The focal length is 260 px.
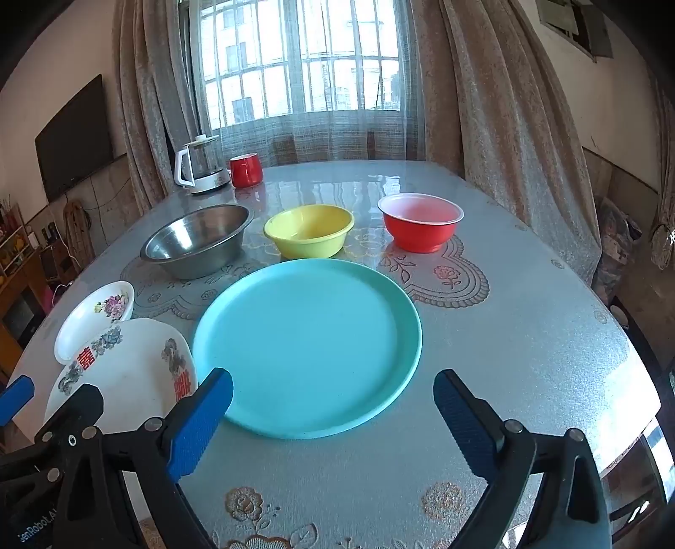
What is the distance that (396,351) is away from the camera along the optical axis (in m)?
0.206

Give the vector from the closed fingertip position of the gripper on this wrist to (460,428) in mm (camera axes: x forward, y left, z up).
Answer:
(-52, -46, -12)

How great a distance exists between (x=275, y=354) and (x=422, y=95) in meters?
1.101

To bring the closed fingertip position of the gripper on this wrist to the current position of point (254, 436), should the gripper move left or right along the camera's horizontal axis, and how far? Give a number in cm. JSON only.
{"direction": "left", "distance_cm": 5.6}

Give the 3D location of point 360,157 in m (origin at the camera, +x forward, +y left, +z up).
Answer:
(1.046, -0.130, 0.619)

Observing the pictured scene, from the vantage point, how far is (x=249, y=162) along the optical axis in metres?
0.603

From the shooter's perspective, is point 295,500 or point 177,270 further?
point 177,270

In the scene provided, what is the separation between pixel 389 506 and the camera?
117 millimetres

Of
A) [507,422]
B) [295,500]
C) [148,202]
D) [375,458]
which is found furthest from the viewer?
[148,202]

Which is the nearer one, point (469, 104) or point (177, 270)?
point (177, 270)

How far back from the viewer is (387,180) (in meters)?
0.595

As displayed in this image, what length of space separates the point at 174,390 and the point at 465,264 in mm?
344

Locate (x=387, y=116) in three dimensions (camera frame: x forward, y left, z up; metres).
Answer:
(0.931, -0.249, 0.788)

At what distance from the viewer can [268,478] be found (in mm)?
135

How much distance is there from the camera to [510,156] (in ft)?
2.250

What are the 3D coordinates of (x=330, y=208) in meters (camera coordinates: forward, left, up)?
(0.360, 0.002, 0.124)

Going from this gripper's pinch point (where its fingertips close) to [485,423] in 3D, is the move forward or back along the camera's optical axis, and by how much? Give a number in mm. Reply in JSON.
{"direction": "back", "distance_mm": 64}

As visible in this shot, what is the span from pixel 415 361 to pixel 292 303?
0.136 meters

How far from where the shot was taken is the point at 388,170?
0.683 meters

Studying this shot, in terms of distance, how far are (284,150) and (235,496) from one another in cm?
124.3

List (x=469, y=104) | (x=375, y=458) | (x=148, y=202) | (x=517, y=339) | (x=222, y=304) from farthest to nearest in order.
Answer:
(x=148, y=202), (x=469, y=104), (x=222, y=304), (x=517, y=339), (x=375, y=458)

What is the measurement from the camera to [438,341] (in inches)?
8.48

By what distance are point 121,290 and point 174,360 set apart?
0.700 ft

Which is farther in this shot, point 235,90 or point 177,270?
point 235,90

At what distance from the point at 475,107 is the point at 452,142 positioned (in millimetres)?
208

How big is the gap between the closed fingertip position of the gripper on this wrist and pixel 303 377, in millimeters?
77

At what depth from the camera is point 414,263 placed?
0.309 metres
